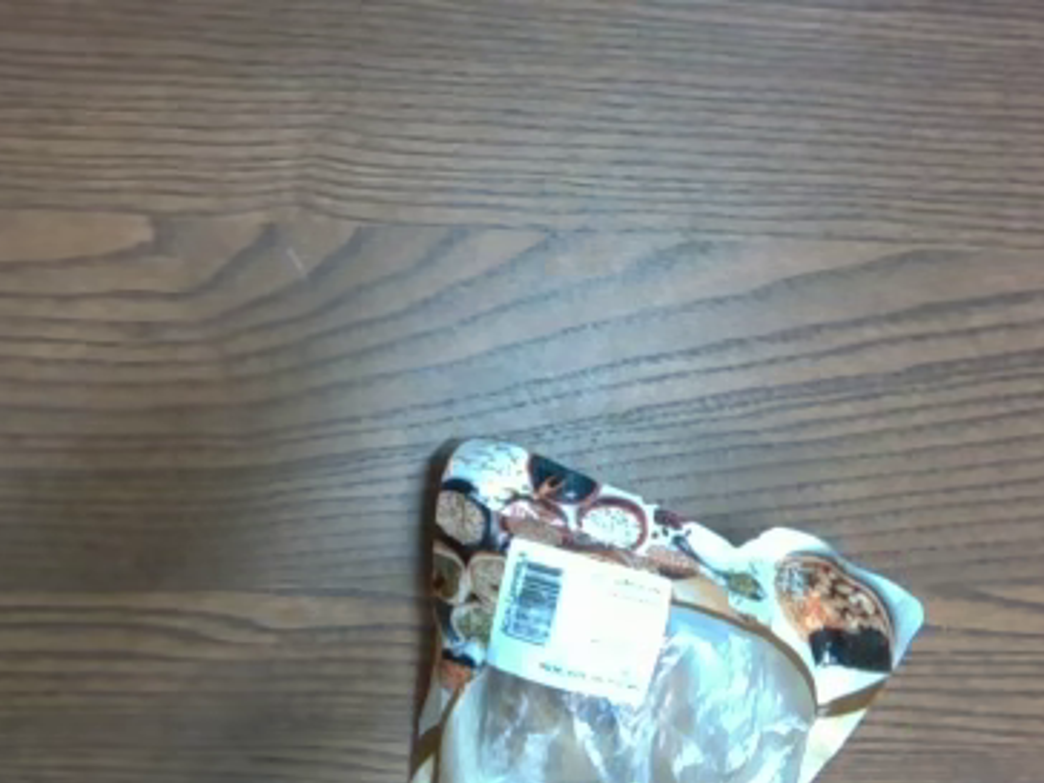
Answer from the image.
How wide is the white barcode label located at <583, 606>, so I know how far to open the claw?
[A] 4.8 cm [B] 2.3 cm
A
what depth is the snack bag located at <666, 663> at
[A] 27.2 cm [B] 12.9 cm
A
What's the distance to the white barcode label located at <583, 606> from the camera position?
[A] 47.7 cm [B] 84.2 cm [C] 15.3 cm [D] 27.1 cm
D
